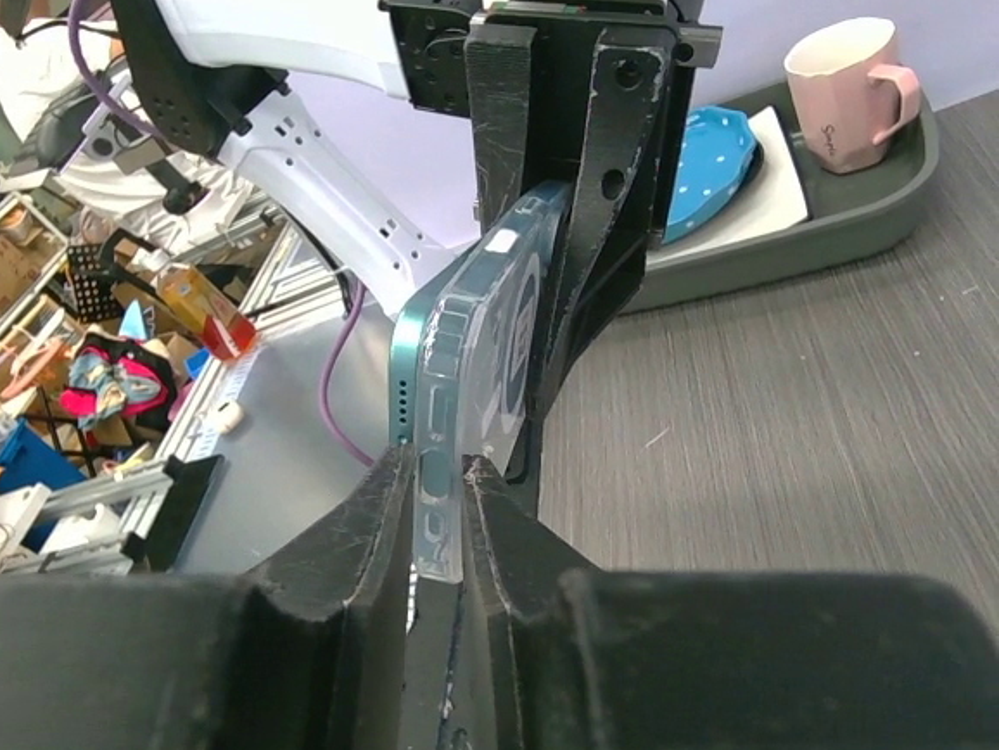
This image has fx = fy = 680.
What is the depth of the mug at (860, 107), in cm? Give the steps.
Physical span: about 12.4 cm
Edges: (833, 25), (878, 161)
Span in the image = sqrt((878 - 833)^2 + (161 - 25)^2) = 143 px
Depth = focal length * physical span / span in the image = 680 * 12.4 / 143 = 59.0 cm
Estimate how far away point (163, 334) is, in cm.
306.4
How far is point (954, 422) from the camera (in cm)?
42.6
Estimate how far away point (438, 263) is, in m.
0.548
